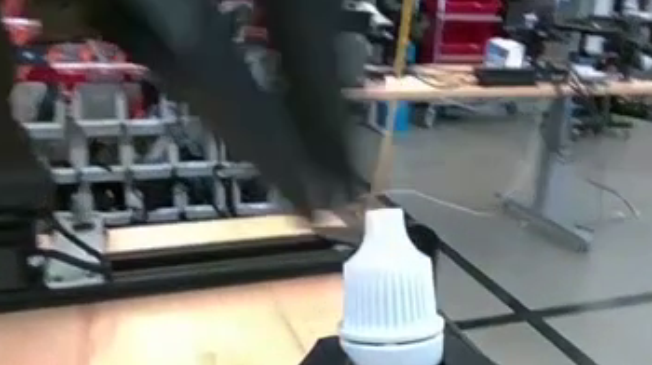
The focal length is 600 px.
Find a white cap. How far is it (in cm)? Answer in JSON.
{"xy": [390, 332], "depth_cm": 9.3}
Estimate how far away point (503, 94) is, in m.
2.349
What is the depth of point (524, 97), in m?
2.419
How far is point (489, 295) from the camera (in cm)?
241.7
